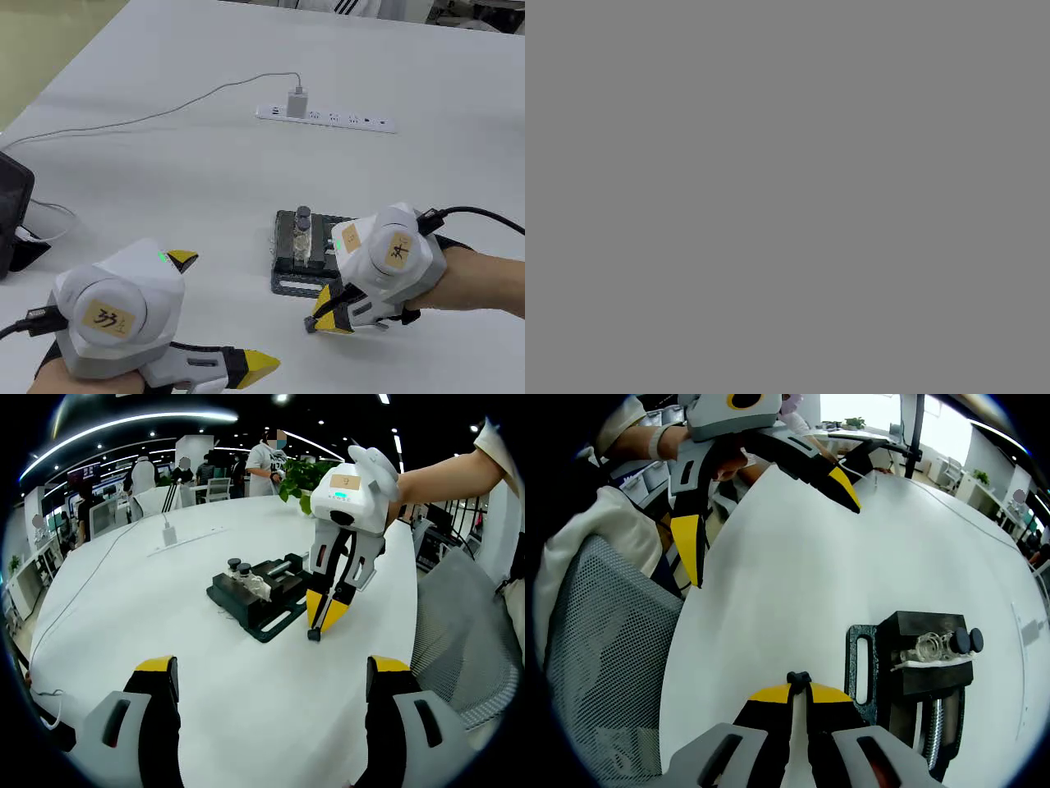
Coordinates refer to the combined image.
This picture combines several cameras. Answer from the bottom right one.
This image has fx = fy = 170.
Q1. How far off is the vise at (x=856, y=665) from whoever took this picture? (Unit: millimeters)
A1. 133 mm

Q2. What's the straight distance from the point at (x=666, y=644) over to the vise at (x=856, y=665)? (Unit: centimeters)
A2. 21.6 cm

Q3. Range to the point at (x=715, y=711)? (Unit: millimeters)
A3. 119 mm

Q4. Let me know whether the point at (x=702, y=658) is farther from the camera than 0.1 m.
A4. yes

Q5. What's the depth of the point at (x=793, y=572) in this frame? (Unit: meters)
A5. 0.189 m

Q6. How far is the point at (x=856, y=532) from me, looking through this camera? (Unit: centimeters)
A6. 22.0 cm

